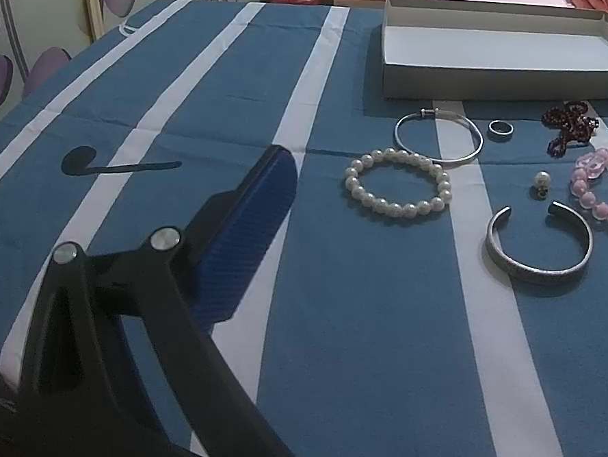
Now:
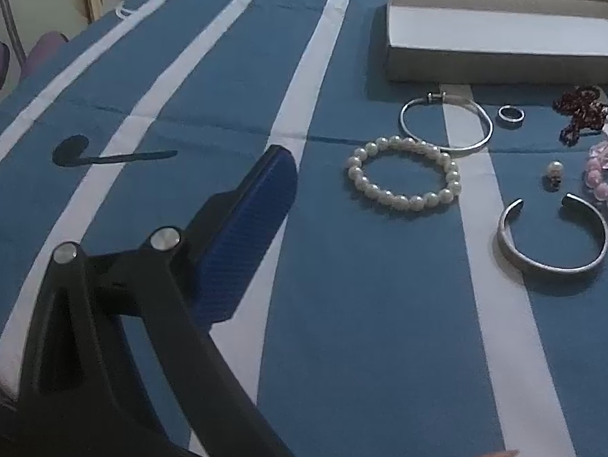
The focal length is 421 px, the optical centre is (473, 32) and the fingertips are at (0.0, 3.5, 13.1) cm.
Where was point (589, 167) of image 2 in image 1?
[575, 177]
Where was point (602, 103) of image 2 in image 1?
[589, 117]
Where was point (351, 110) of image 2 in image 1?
[348, 125]
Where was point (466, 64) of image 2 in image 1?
[458, 80]
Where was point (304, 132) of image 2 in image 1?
[303, 145]
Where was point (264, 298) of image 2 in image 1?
[264, 300]
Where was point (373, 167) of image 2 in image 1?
[369, 178]
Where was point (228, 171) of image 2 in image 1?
[230, 179]
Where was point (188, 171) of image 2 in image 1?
[192, 180]
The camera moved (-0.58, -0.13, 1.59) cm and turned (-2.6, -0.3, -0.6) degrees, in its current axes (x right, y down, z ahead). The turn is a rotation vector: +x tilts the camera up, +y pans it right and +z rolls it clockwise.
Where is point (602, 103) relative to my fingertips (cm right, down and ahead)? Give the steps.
Match in image 1: (589, 117)
Lens distortion: too large to triangulate
Depth ≈ 36.2 cm
Right of the camera ≈ 11.6 cm
Down from the camera ≈ 6.4 cm
Offset = (right, down, depth) - fingertips = (11.6, 6.4, 36.2) - (0.0, 3.5, 13.1) = (11.6, 2.9, 23.1) cm
Between the fingers? no
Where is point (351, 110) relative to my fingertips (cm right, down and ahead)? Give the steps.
Match in image 1: (348, 125)
Lens distortion: small
With the camera's turn undone = (348, 125) rotated by (2.6, 0.3, 0.6) degrees = (351, 104)
Parallax in y = 104 - 110 = -6 px, too small to triangulate
Depth ≈ 31.9 cm
Right of the camera ≈ -9.6 cm
Down from the camera ≈ 6.2 cm
Offset = (right, down, depth) - fingertips = (-9.6, 6.2, 31.9) - (0.0, 3.5, 13.1) = (-9.6, 2.7, 18.8) cm
Between the fingers? no
